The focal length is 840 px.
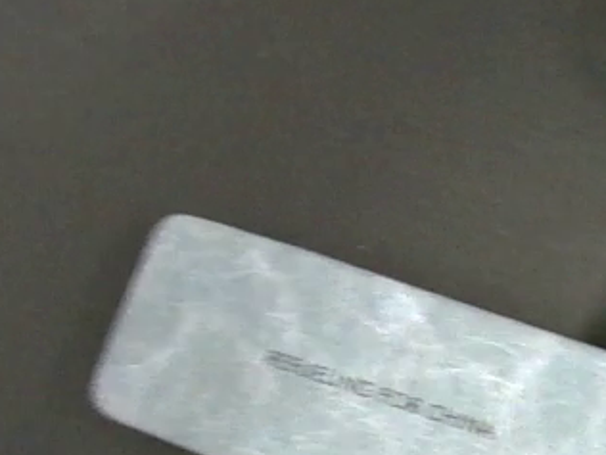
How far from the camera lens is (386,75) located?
0.963 ft

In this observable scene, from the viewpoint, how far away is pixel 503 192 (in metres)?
0.28

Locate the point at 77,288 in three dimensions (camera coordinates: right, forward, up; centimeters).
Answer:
(-7.8, 28.8, -2.1)

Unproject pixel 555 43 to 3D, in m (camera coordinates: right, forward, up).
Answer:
(0.086, 0.289, 0.063)

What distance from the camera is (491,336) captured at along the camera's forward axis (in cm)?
23.3

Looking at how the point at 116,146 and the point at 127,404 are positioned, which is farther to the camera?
the point at 116,146

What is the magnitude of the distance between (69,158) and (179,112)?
4.3 centimetres

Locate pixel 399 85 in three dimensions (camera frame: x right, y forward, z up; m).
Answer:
(0.033, 0.292, 0.049)

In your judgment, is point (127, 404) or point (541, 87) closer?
point (127, 404)

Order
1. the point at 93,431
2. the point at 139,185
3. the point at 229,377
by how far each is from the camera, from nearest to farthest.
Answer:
the point at 229,377
the point at 93,431
the point at 139,185

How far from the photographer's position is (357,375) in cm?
23.4

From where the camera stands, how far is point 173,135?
298mm

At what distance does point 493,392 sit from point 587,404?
2.5 centimetres

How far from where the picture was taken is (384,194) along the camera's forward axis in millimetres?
283

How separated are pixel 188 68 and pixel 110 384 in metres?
0.12

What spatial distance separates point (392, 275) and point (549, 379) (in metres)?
0.07

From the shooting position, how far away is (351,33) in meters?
0.30

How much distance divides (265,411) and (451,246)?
8.5 centimetres

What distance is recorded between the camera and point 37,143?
30.5cm

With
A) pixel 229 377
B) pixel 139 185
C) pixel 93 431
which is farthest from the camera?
pixel 139 185

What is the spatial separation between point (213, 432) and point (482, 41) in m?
0.16

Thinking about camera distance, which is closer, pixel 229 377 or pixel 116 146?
pixel 229 377

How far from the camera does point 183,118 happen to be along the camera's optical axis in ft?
0.98
